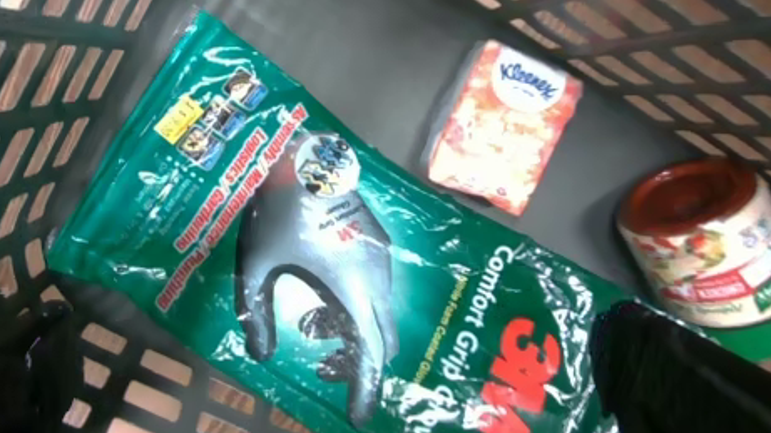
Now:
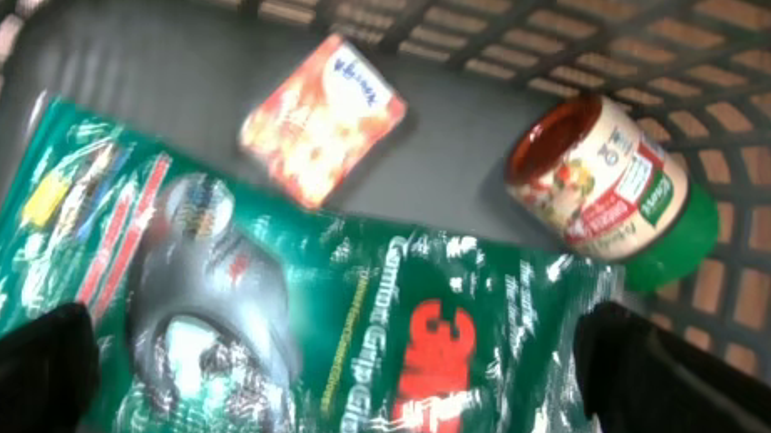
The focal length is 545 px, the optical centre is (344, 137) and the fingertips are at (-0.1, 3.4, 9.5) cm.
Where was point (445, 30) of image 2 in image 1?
[636, 68]
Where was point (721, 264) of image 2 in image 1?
out of view
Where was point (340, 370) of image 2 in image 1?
[430, 362]
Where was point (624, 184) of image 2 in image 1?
[751, 268]
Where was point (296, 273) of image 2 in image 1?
[403, 256]
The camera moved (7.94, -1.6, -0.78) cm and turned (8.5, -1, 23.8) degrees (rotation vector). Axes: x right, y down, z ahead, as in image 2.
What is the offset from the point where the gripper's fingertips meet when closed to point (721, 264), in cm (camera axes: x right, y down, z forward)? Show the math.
In image 1: out of view, so can't triangulate
Estimated depth ≈ 26.1 cm
Right of the camera ≈ 18.3 cm
Down from the camera ≈ 6.2 cm
From the fingertips = (right, down, depth) − fingertips = (18.3, 6.2, 26.1) − (-0.1, 3.4, 9.5) = (18.4, 2.8, 16.6) cm
If I closed now, would that point be between the fingertips? no
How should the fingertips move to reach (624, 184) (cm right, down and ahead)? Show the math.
In image 1: (751, 268)
Lens distortion: small
Corrected for the turn = (751, 268) rotated by (-8.5, 1, -23.8) degrees = (812, 169)
Disparity in x = 812 − 624 = 188 px
Pixels from centre = 812 − 344 = 468 px
Depth = (focal length × move right − pixels from centre × move ahead) ÷ disparity = (545 × 7.94 − 468 × (-0.78)) ÷ 188 = (4327.3 − (-365.04)) ÷ 188 = 4692.34 ÷ 188 = 25.0 cm
Right of the camera ≈ 13.0 cm
Down from the camera ≈ 2.2 cm
From the fingertips = (right, down, depth) − fingertips = (13.0, 2.2, 25.0) − (-0.1, 3.4, 9.5) = (13.1, -1.2, 15.5) cm
If I closed now, would that point be between the fingertips? no
